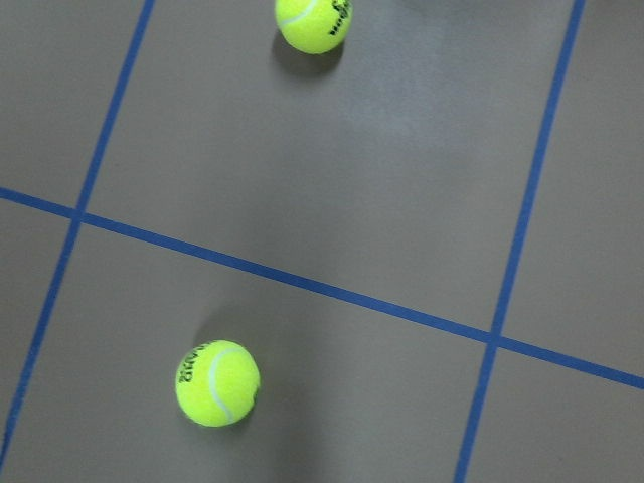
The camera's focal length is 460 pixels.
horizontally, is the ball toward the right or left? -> left
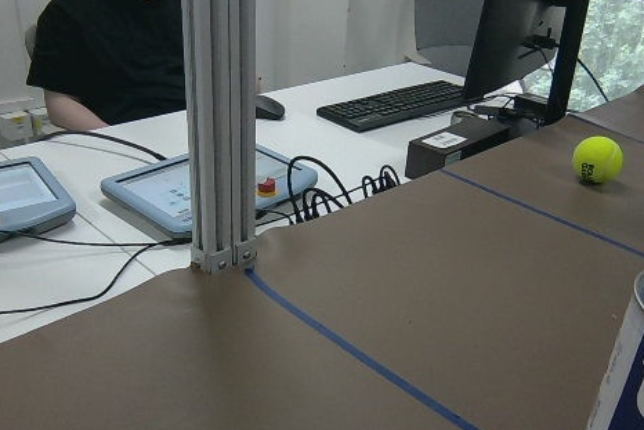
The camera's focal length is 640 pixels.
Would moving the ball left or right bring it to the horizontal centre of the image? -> left
